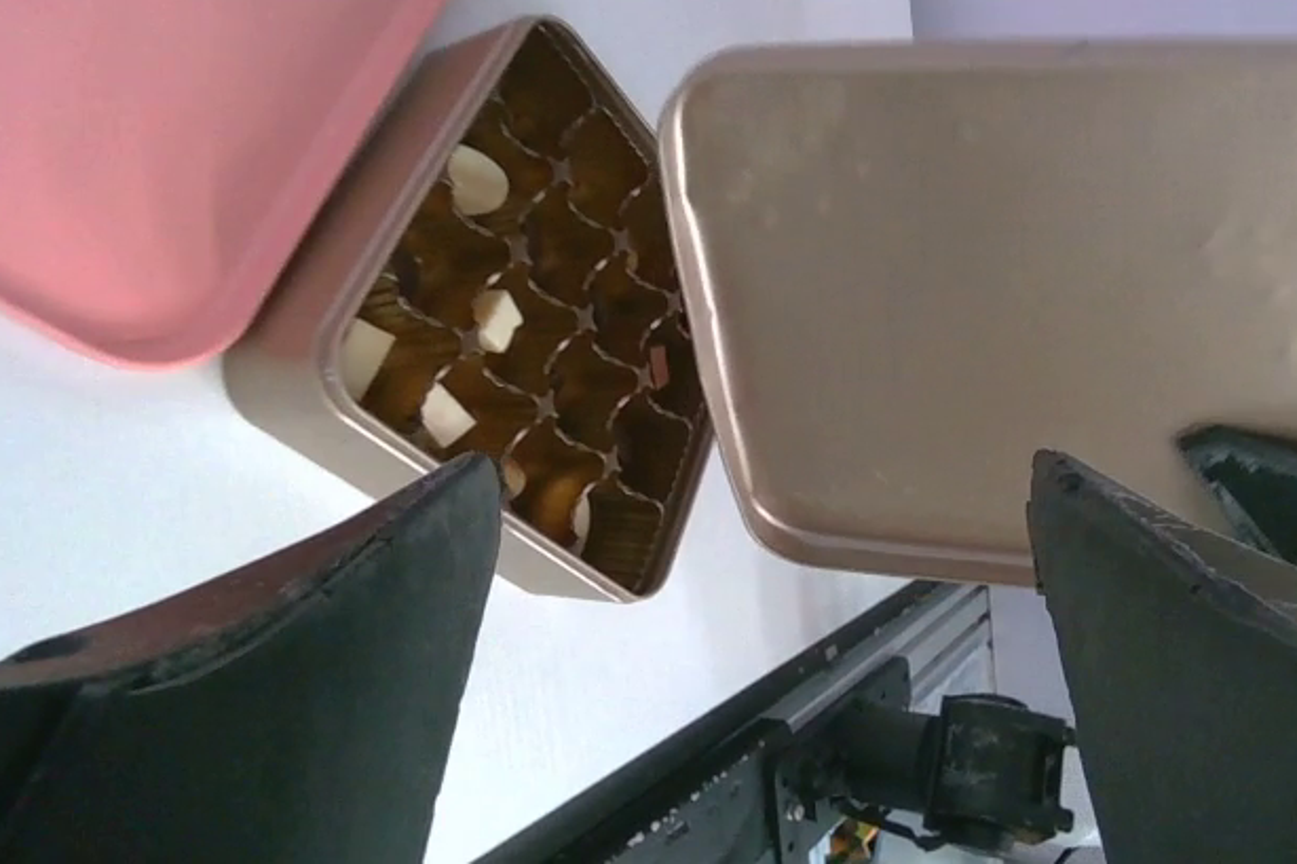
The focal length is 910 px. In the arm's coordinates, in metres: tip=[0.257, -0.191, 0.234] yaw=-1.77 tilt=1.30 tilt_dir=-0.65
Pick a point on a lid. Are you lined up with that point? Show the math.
Lid: at (1074, 273)
Spot straight below the gripper: (121, 492)
Error right in the image ~ 0.086 m
Error up in the image ~ 0.048 m
Image right, in the arm's axes = (cos(yaw), sin(yaw)) = (cos(-1.77), sin(-1.77)) = (-0.198, -0.980)
Image up, in the arm's axes = (-sin(yaw), cos(yaw)) = (0.980, -0.198)
Move = error right * image right + error up * image up = 0.086 * (-0.198, -0.980) + 0.048 * (0.980, -0.198) = (0.030, -0.094) m
Target = tip + move = (0.257, -0.191) + (0.030, -0.094) = (0.287, -0.285) m
Distance to move = sqrt(0.030**2 + (-0.094)**2) = 0.099 m
Lined up (within 0.02 m)? 0.099 >= 0.02, so no
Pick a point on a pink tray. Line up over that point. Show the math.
Pink tray: at (146, 62)
Spot straight below the gripper: (121, 492)
Error right in the image ~ -0.008 m (measured parallel to the ground, though from here the point appears right of the landing spot)
Error up in the image ~ 0.133 m
Image right, in the arm's axes = (cos(yaw), sin(yaw)) = (cos(-1.77), sin(-1.77)) = (-0.198, -0.980)
Image up, in the arm's axes = (-sin(yaw), cos(yaw)) = (0.980, -0.198)
Move = error right * image right + error up * image up = -0.008 * (-0.198, -0.980) + 0.133 * (0.980, -0.198) = (0.132, -0.018) m
Target = tip + move = (0.257, -0.191) + (0.132, -0.018) = (0.389, -0.209) m
Distance to move = sqrt(0.132**2 + (-0.018)**2) = 0.133 m
Lined up already (within 0.02 m)? 0.133 >= 0.02, so no
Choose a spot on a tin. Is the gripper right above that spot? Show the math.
Tin: at (505, 307)
Spot straight below the gripper: (121, 492)
Error right in the image ~ 0.111 m
Error up in the image ~ 0.072 m
Image right, in the arm's axes = (cos(yaw), sin(yaw)) = (cos(-1.77), sin(-1.77)) = (-0.198, -0.980)
Image up, in the arm's axes = (-sin(yaw), cos(yaw)) = (0.980, -0.198)
Move = error right * image right + error up * image up = 0.111 * (-0.198, -0.980) + 0.072 * (0.980, -0.198) = (0.049, -0.123) m
Target = tip + move = (0.257, -0.191) + (0.049, -0.123) = (0.306, -0.314) m
Distance to move = sqrt(0.049**2 + (-0.123)**2) = 0.132 m
Lined up (within 0.02 m)? 0.132 >= 0.02, so no
